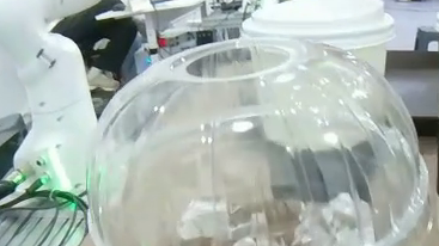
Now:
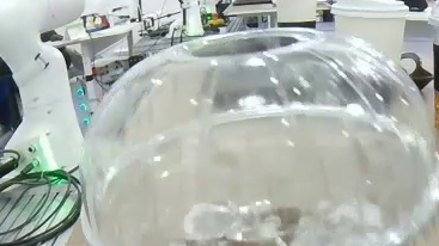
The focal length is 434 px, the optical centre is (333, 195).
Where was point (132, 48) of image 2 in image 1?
[203, 21]
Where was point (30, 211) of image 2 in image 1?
[31, 244]
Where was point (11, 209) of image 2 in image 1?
[13, 235]
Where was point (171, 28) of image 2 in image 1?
[244, 2]
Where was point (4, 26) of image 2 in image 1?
out of view
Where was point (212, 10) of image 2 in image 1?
out of view
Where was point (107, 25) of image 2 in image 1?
out of view
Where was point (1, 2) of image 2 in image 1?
out of view
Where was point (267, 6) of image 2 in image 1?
out of view
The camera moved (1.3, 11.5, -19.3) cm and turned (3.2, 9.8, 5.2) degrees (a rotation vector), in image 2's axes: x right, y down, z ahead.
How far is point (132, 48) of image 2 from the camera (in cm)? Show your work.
Match in image 1: (203, 21)
Lens distortion: too large to triangulate
Estimated depth ≈ 234.7 cm
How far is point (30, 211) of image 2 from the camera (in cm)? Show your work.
Match in image 1: (31, 244)
Lens distortion: too large to triangulate
Estimated depth ≈ 64.2 cm
